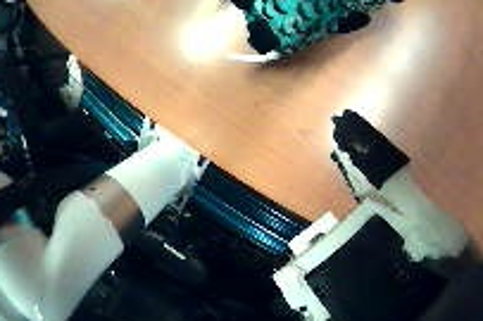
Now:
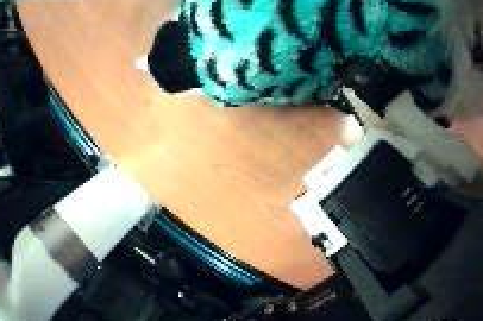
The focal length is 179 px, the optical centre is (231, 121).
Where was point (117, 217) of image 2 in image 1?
[166, 180]
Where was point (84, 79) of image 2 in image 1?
[140, 61]
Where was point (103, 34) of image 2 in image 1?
[163, 22]
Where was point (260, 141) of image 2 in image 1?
[290, 76]
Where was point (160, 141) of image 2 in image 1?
[214, 94]
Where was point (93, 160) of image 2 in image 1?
[133, 145]
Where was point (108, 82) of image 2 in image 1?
[167, 57]
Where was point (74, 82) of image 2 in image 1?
[129, 65]
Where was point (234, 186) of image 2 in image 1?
[274, 118]
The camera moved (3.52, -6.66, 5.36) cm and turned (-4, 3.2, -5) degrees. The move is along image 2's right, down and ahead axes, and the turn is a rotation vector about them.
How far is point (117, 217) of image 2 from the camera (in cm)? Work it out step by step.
Match in image 1: (166, 180)
Lens distortion: too large to triangulate
Depth by eye ~ 19.4 cm
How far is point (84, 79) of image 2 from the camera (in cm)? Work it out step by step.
Match in image 1: (140, 61)
Lens distortion: too large to triangulate
Depth by eye ~ 16.7 cm
